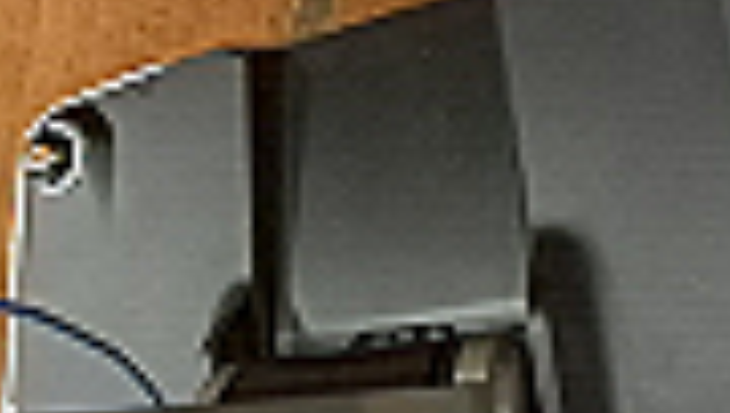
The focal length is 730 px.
[INFO] the surface at [77, 174] distance from the surface at [190, 4]: 0.390m
[INFO] the surface at [344, 198] distance to camera: 0.508m
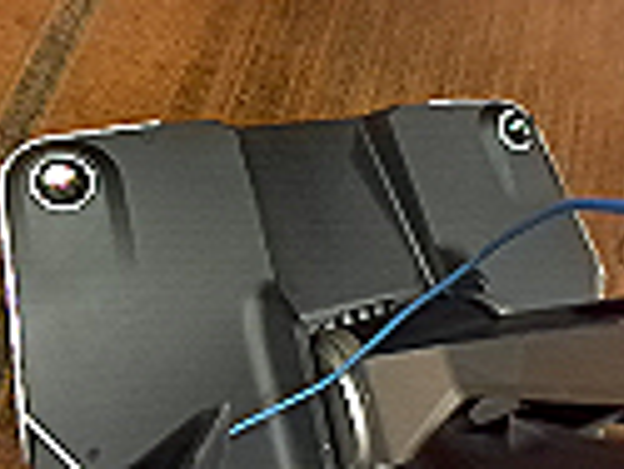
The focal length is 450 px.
[INFO] the surface at [611, 331] distance from the surface at [541, 246]: 0.401m
[INFO] the surface at [611, 331] distance to camera: 0.200m
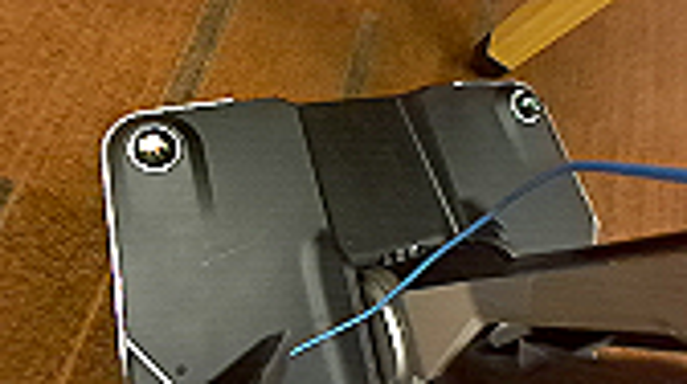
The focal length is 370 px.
[INFO] the surface at [67, 349] distance from the surface at [92, 132]: 0.350m
[INFO] the surface at [390, 357] distance to camera: 0.342m
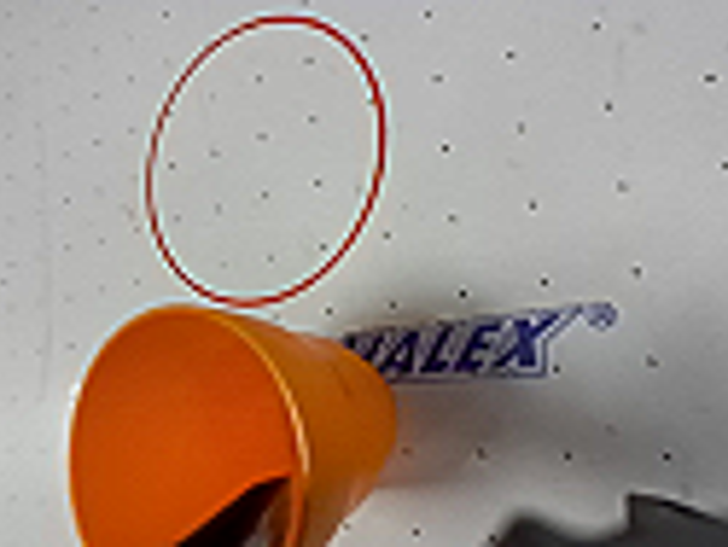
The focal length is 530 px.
[INFO] the surface at [439, 200] distance from the surface at [259, 130]: 0.088m
[INFO] the surface at [550, 381] distance to camera: 0.157m
